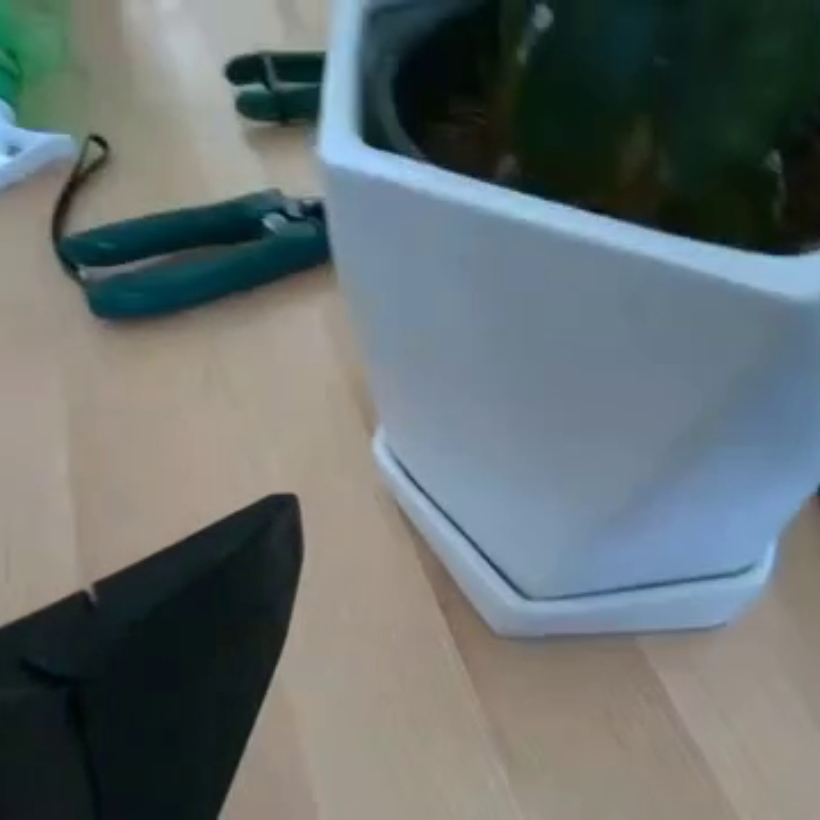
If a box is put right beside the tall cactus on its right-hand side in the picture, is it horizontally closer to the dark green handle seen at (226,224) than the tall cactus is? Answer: no
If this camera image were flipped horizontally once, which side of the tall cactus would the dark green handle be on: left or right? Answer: right
